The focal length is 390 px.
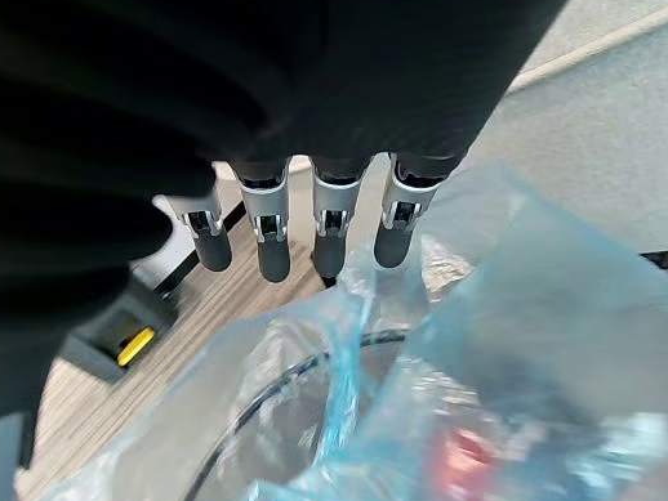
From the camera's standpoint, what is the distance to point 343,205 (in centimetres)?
14.5

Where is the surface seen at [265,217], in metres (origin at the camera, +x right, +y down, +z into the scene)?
(-0.025, -0.012, 0.141)

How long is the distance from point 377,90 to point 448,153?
0.095ft

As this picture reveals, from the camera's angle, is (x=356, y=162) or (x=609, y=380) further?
(x=609, y=380)

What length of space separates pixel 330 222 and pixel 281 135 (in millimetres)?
84

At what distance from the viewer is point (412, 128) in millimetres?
78

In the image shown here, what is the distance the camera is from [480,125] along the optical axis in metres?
0.082

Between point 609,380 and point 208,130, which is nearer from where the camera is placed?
point 208,130

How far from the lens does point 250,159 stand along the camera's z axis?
0.075 meters

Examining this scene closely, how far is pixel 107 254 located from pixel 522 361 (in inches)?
7.75

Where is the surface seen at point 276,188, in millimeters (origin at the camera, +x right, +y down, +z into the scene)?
(-19, -20, 131)

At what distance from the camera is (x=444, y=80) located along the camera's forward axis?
0.067 m

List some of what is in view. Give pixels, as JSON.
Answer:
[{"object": "small bin", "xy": [230, 457]}]

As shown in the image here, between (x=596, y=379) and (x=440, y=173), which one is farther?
(x=596, y=379)

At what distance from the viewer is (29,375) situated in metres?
0.084

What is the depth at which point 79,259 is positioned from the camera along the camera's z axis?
59 mm

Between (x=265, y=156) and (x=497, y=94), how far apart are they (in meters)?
0.043

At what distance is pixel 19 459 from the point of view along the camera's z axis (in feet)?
0.366
